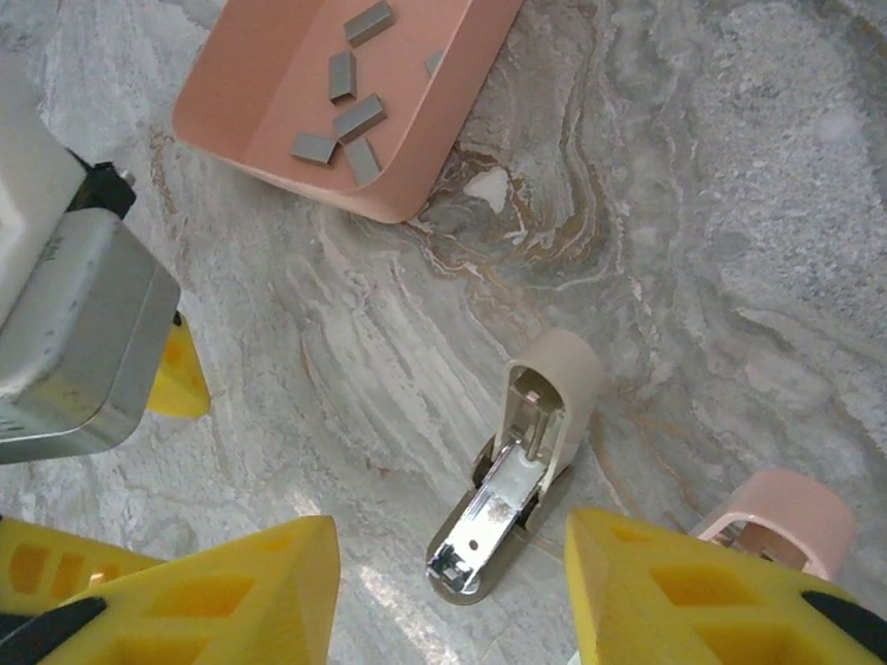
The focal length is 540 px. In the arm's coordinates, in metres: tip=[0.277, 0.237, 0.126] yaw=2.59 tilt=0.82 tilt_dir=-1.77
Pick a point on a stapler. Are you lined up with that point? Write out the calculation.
Stapler: at (510, 478)
Where the gripper would land if lowered straight down: (550, 522)
Gap right in the picture ≈ -0.012 m
Gap up in the picture ≈ 0.014 m
Picture right, in the arm's axes = (cos(yaw), sin(yaw)) = (cos(2.59), sin(2.59)) = (-0.852, 0.524)
Picture up, in the arm's axes = (-sin(yaw), cos(yaw)) = (-0.524, -0.852)
Move = gap right × picture right + gap up × picture up = -0.012 × (-0.852, 0.524) + 0.014 × (-0.524, -0.852) = (0.003, -0.018) m
Goal = tip + move = (0.277, 0.237) + (0.003, -0.018) = (0.280, 0.219) m
Distance to move = √(0.003² + (-0.018)²) = 0.018 m
Lined up (within 0.02 m)? 0.018 < 0.02, so yes
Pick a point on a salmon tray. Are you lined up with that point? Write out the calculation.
Salmon tray: at (264, 83)
Where the gripper would land if lowered straight down: (550, 522)
Gap right in the picture ≈ -0.136 m
Gap up in the picture ≈ 0.221 m
Picture right, in the arm's axes = (cos(yaw), sin(yaw)) = (cos(2.59), sin(2.59)) = (-0.852, 0.524)
Picture up, in the arm's axes = (-sin(yaw), cos(yaw)) = (-0.524, -0.852)
Move = gap right × picture right + gap up × picture up = -0.136 × (-0.852, 0.524) + 0.221 × (-0.524, -0.852) = (0.000, -0.260) m
Goal = tip + move = (0.277, 0.237) + (0.000, -0.260) = (0.277, -0.023) m
Distance to move = √(0.000² + (-0.260)²) = 0.260 m
Lined up (within 0.02 m)? 0.260 ≥ 0.02, so no
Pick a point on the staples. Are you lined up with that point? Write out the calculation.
Staples: at (358, 119)
Where the gripper would land if lowered straight down: (550, 522)
Gap right in the picture ≈ -0.080 m
Gap up in the picture ≈ 0.183 m
Picture right, in the arm's axes = (cos(yaw), sin(yaw)) = (cos(2.59), sin(2.59)) = (-0.852, 0.524)
Picture up, in the arm's axes = (-sin(yaw), cos(yaw)) = (-0.524, -0.852)
Move = gap right × picture right + gap up × picture up = -0.080 × (-0.852, 0.524) + 0.183 × (-0.524, -0.852) = (-0.028, -0.198) m
Goal = tip + move = (0.277, 0.237) + (-0.028, -0.198) = (0.249, 0.039) m
Distance to move = √((-0.028)² + (-0.198)²) = 0.200 m
Lined up (within 0.02 m)? 0.200 ≥ 0.02, so no
